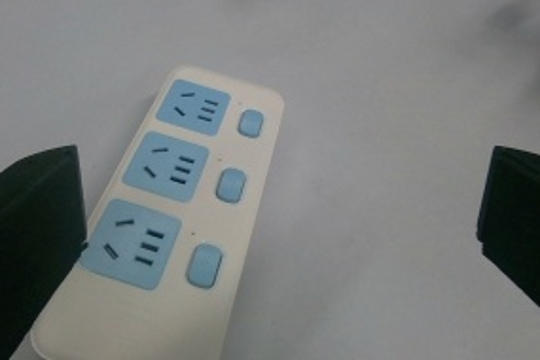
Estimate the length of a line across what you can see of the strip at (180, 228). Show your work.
Actual size ~ 7.0 cm
Edges: (96, 206), (247, 246)
Size in the image = sqrt((247 - 96)**2 + (246 - 206)**2) = 156 px
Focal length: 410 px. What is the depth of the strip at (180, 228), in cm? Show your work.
Distance from the camera = focal length * actual size / size in the image = 410 * 7.0 / 156 = 18.4 cm
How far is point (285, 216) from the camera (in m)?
0.23
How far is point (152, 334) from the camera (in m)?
0.16
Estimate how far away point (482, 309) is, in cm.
21.5
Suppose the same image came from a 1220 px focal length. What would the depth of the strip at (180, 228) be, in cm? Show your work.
Distance from the camera = focal length * actual size / size in the image = 1220 * 7.0 / 156 = 54.7 cm
